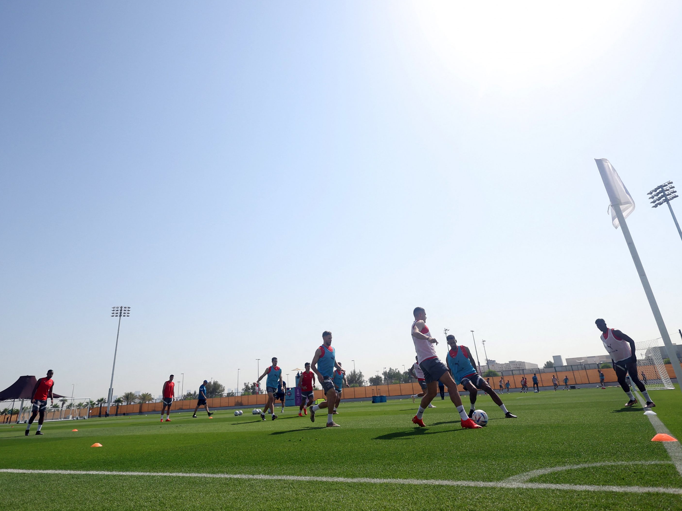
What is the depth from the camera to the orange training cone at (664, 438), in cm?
471.1
